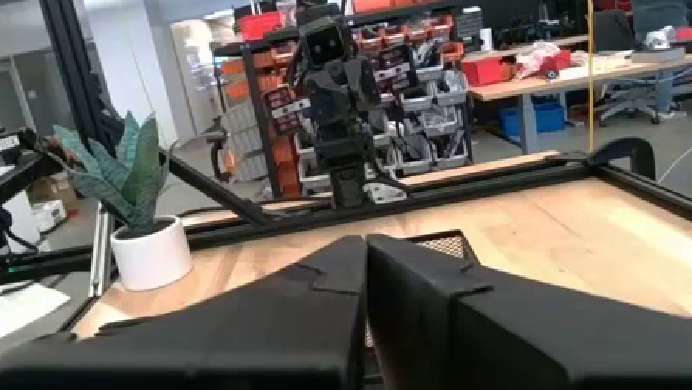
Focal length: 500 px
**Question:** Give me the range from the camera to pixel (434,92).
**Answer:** 2.22 metres

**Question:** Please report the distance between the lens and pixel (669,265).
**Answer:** 0.49 metres

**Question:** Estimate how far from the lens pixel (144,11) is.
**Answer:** 4.25 metres

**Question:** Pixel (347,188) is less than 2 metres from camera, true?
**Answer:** yep

